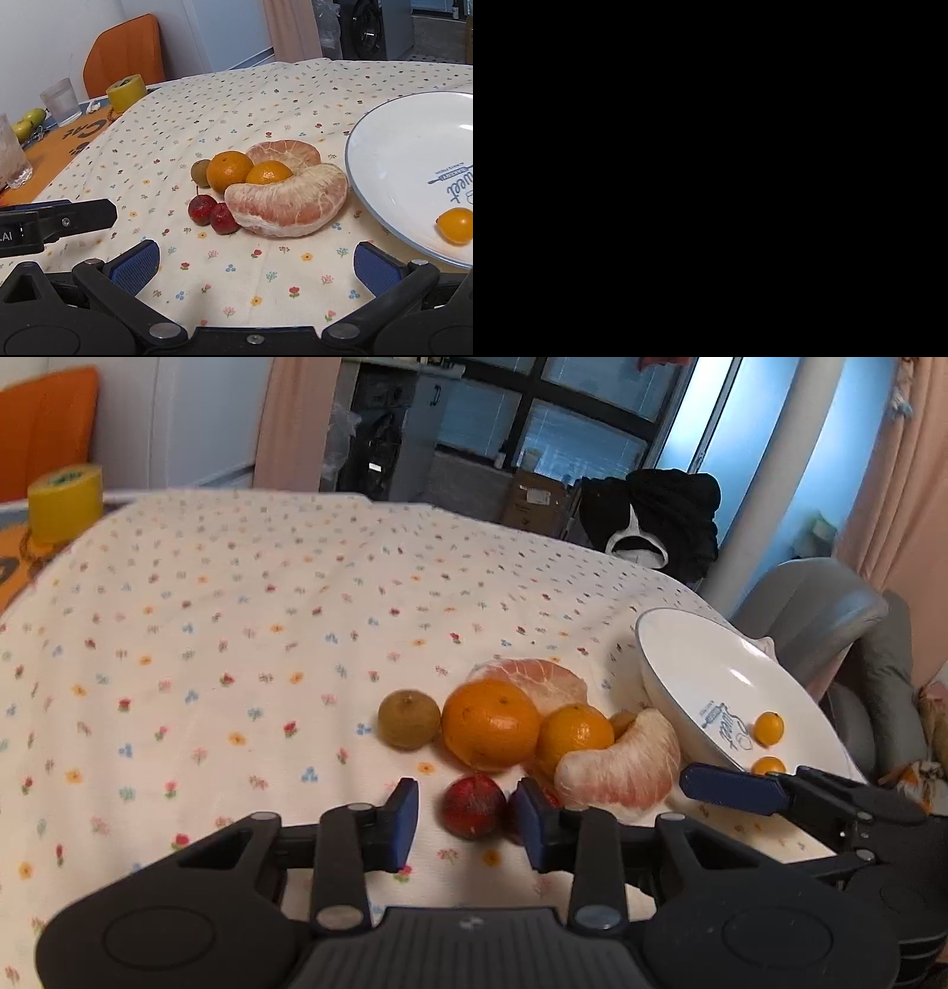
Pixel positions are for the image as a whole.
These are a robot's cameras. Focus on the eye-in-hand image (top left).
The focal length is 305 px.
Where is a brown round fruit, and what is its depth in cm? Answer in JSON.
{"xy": [200, 173], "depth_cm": 28.2}
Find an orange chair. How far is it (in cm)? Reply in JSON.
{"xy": [126, 49], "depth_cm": 109.1}
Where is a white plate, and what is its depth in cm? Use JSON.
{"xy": [410, 129], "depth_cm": 25.5}
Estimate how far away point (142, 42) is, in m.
1.023
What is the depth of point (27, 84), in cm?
97.8
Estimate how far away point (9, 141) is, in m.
0.400
